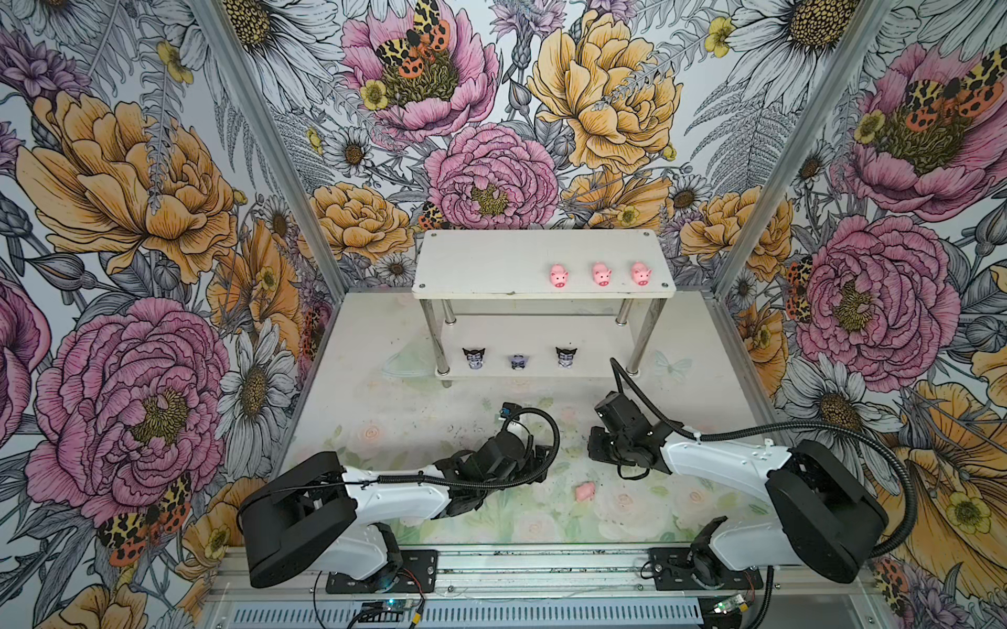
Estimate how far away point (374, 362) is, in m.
1.051
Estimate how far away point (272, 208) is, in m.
0.920
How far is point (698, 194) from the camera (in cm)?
103.1
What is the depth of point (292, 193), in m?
0.970
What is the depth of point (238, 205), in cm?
80.4
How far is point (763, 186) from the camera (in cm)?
101.7
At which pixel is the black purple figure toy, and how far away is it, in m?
(565, 357), 0.942 m
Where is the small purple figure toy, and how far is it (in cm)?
(517, 362), 94.0 cm
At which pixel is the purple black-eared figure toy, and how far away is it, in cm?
(475, 361), 94.2 cm
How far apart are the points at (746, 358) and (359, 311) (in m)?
1.128
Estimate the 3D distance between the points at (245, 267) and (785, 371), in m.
1.270
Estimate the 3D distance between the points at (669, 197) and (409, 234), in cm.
70.7
